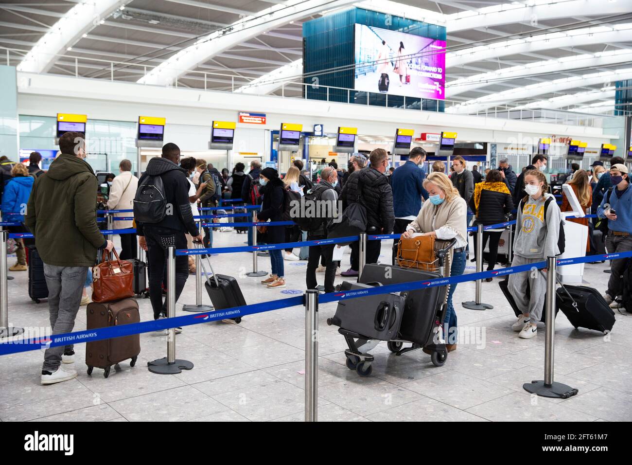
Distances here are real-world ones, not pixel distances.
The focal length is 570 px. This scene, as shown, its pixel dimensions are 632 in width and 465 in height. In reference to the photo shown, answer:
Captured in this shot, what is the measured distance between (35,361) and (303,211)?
310cm

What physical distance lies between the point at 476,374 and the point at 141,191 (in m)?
3.14

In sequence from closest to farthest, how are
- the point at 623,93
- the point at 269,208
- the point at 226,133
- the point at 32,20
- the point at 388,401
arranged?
the point at 388,401 < the point at 269,208 < the point at 226,133 < the point at 32,20 < the point at 623,93

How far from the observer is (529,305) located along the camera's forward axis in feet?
18.2

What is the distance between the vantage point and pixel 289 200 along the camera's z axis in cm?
764

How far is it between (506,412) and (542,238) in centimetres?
217

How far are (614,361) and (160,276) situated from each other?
12.9 ft

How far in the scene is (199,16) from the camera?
82.8 feet

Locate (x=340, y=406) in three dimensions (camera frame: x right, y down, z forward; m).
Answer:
(0.16, 1.11, 3.65)

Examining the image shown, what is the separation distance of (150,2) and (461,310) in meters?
21.2

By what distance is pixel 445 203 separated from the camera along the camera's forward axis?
4.70 m

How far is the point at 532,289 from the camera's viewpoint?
541 centimetres

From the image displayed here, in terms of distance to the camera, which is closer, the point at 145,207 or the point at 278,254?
the point at 145,207

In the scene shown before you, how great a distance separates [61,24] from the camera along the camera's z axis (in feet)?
82.2

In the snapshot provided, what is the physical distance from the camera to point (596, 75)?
39594 mm

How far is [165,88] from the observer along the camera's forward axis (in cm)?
1878

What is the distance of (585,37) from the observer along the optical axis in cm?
2886

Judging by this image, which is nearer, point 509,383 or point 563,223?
point 509,383

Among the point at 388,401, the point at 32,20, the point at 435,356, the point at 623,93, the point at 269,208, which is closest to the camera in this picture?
the point at 388,401

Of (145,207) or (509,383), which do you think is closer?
(509,383)

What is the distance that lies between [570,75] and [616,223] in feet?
129

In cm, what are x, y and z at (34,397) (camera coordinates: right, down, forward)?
(-185, 109, 378)
